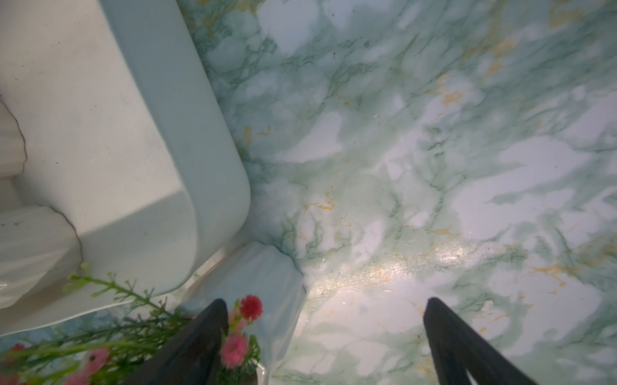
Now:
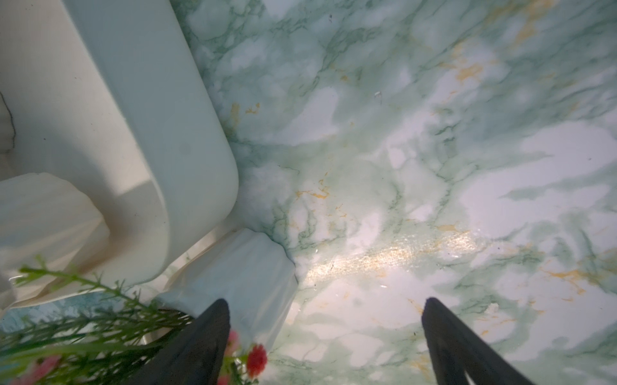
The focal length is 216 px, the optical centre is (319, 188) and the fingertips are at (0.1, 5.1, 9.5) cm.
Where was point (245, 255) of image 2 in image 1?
[258, 266]
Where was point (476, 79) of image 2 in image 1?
[458, 103]
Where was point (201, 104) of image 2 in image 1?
[218, 124]
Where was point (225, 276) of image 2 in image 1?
[242, 285]
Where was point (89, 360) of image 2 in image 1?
[128, 361]
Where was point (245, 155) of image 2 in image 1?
[256, 173]
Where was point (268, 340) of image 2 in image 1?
[281, 348]
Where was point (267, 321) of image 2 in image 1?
[281, 328]
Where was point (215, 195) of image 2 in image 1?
[232, 209]
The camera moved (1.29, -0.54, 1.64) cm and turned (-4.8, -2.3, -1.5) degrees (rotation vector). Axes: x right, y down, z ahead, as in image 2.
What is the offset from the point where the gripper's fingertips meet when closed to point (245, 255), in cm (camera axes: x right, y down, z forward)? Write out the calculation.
Match in image 1: (258, 266)
Lens distortion: small
Without the rotation = (258, 266) rotated by (4.8, 2.3, 1.5) degrees = (267, 244)
Parallax in x = 267 - 245 = 22 px
Pixels from centre = 267 - 319 = -52 px
Depth = (focal length * move right - pixels from centre * move ahead) / parallax = (216 * 1.29 - (-52) * 1.64) / 22 = (278.64 - (-85.28)) / 22 = 363.92 / 22 = 16.5 cm
Right of the camera ~ -5.6 cm
Down from the camera ~ 4.8 cm
Offset = (right, down, depth) - fingertips = (-5.6, 4.8, 16.5) - (0.1, 5.1, 9.5) = (-5.7, -0.3, 7.0) cm
Between the fingers? no
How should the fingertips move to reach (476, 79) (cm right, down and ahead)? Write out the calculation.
Match in image 1: (458, 103)
Lens distortion: small
Without the rotation = (458, 103) rotated by (4.8, 2.3, 1.5) degrees = (479, 83)
Parallax in y = 83 - 79 = 4 px, too small to triangulate
Estimated depth ~ 12.8 cm
Right of the camera ~ 9.3 cm
Down from the camera ~ -6.0 cm
Offset = (right, down, depth) - fingertips = (9.3, -6.0, 12.8) - (0.1, 5.1, 9.5) = (9.2, -11.1, 3.3) cm
Between the fingers? no
